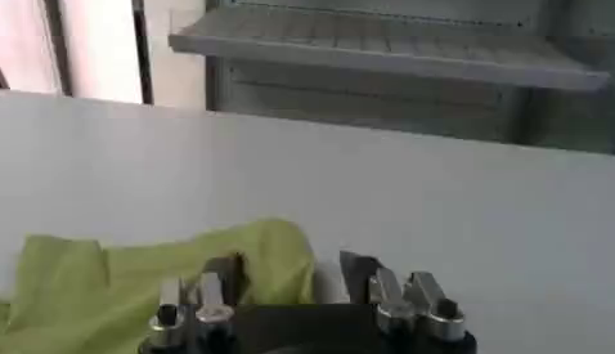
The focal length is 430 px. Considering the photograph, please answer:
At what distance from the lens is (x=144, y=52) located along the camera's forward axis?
842 mm

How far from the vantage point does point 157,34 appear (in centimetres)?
92.1

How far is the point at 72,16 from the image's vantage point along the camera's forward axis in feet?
5.07

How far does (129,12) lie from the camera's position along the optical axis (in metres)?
1.50

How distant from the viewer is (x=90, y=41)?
5.205 feet

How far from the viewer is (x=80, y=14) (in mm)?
1540

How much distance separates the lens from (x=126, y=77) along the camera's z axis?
1.64m

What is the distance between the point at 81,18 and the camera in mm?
1548

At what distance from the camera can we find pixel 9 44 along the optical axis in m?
1.66
